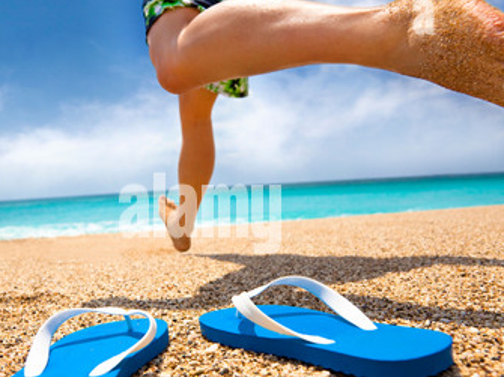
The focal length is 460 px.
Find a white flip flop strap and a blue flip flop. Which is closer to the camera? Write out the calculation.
White flip flop strap: at (312, 289), depth ≈ 50.6 cm
Blue flip flop: at (330, 337), depth ≈ 44.3 cm
Comparison: 44.3 < 50.6
Closer: blue flip flop
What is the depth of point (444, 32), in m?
0.423
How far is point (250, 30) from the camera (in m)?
0.483
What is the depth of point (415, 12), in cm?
43.6
